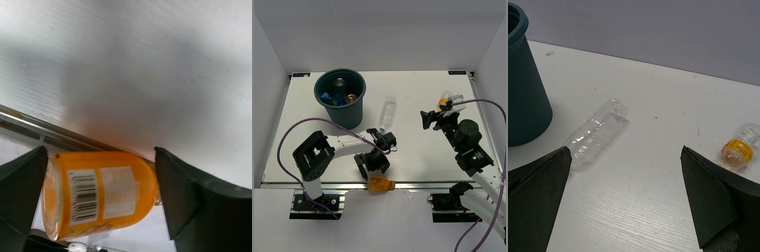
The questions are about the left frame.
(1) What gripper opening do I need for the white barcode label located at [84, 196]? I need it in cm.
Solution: approximately 1.8 centimetres
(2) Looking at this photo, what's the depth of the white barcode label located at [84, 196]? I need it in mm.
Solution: approximately 136 millimetres
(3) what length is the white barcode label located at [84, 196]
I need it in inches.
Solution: approximately 1.4 inches
